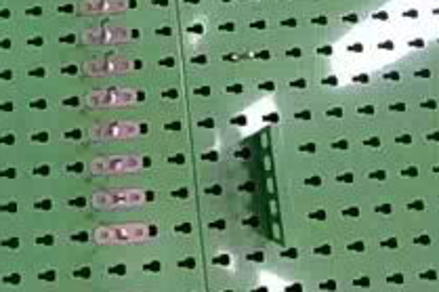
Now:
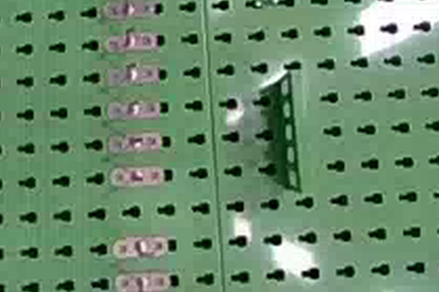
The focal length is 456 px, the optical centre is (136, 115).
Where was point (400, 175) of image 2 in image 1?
[379, 222]
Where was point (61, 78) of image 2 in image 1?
[43, 135]
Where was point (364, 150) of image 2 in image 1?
[344, 198]
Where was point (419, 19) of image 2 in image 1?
[388, 69]
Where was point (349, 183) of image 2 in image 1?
[331, 232]
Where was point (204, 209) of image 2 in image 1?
[190, 262]
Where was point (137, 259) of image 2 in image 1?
out of view
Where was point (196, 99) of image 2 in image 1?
[177, 153]
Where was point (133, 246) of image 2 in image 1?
out of view
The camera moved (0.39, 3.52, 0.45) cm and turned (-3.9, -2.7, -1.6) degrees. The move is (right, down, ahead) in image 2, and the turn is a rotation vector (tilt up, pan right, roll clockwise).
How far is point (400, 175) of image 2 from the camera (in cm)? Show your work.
Match in image 1: (379, 222)
Lens distortion: small
Corrected for the turn = (379, 222) rotated by (3.9, 2.7, 1.6) degrees = (401, 199)
Parallax in y = 199 - 175 = 24 px
Pixels from centre = 199 - 115 = 84 px
Depth = (focal length * move down - pixels from centre * move ahead) / parallax = (456 * 3.52 - 84 * 0.45) / 24 = (1605.12 - 37.8) / 24 = 1567.32 / 24 = 65.3 cm
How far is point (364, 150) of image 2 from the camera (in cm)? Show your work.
Match in image 1: (344, 198)
Lens distortion: small
Corrected for the turn = (344, 198) rotated by (3.9, 2.7, 1.6) degrees = (366, 174)
Parallax in y = 174 - 150 = 24 px
Pixels from centre = 174 - 115 = 59 px
Depth = (focal length * move down - pixels from centre * move ahead) / parallax = (456 * 3.52 - 59 * 0.45) / 24 = (1605.12 - 26.55) / 24 = 1578.57 / 24 = 65.8 cm
